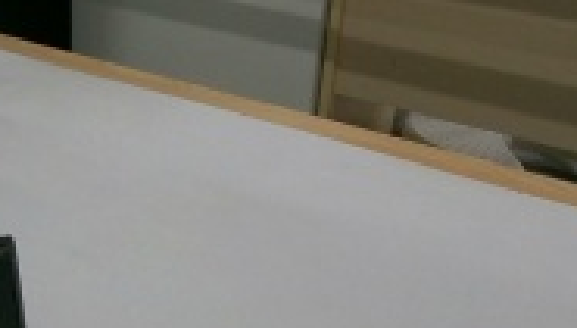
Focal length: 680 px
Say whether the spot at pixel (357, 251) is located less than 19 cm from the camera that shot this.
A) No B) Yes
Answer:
A)
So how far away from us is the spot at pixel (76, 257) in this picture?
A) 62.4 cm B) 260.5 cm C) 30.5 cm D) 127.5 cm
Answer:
C)
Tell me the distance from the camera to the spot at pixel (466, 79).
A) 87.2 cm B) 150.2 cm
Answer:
B)
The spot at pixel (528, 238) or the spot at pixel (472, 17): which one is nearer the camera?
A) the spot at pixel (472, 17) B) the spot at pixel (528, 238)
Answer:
B)
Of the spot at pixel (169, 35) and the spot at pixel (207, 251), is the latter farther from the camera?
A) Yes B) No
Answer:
B)
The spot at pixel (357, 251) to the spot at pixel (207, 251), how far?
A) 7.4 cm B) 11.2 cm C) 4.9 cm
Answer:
A)
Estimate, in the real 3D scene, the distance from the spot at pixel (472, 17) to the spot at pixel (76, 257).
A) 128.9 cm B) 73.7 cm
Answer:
A)
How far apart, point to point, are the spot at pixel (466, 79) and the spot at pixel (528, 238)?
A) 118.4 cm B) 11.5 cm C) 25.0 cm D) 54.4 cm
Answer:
A)
